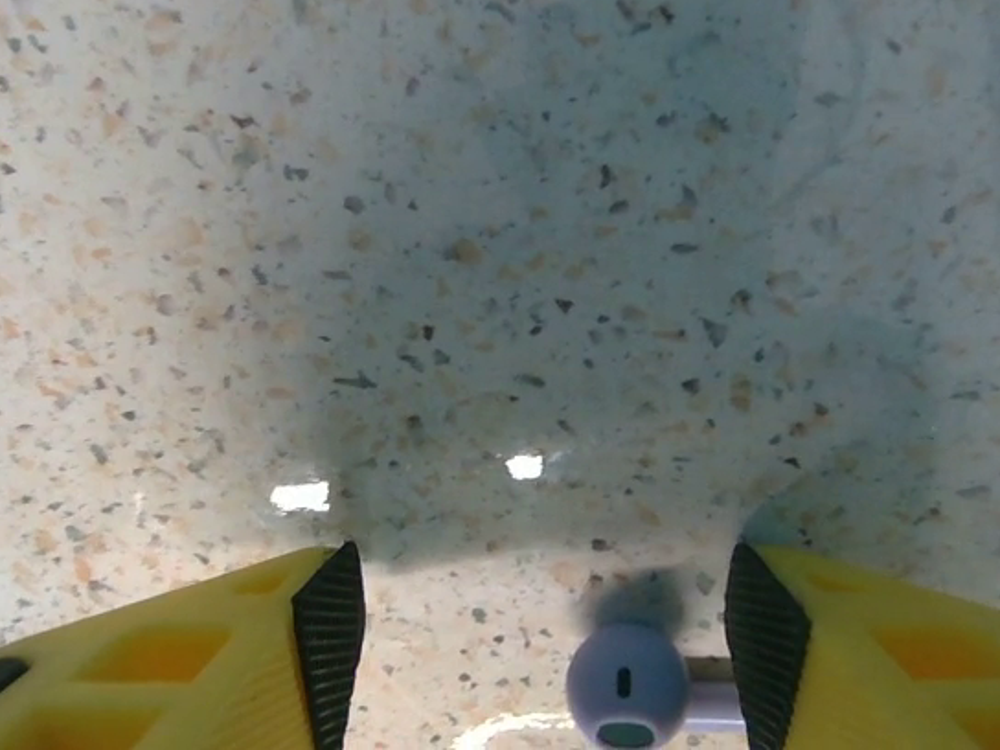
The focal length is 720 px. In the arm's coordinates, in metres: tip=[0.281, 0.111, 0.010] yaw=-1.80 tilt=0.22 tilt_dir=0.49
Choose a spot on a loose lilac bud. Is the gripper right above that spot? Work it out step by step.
Loose lilac bud: at (625, 688)
Going straight down, the gripper lands at: (545, 569)
Gap right in the picture ≈ 0.011 m
Gap up in the picture ≈ -0.011 m
Picture right, in the arm's axes = (cos(yaw), sin(yaw)) = (cos(-1.80), sin(-1.80)) = (-0.227, -0.974)
Picture up, in the arm's axes = (-sin(yaw), cos(yaw)) = (0.974, -0.227)
Move = gap right × picture right + gap up × picture up = 0.011 × (-0.227, -0.974) + (-0.011) × (0.974, -0.227) = (-0.013, -0.008) m
New position = tip + move = (0.281, 0.111) + (-0.013, -0.008) = (0.268, 0.103) m
Length of the move = √((-0.013)² + (-0.008)²) = 0.015 m
Lined up (within 0.02 m)? 0.015 < 0.02, so yes
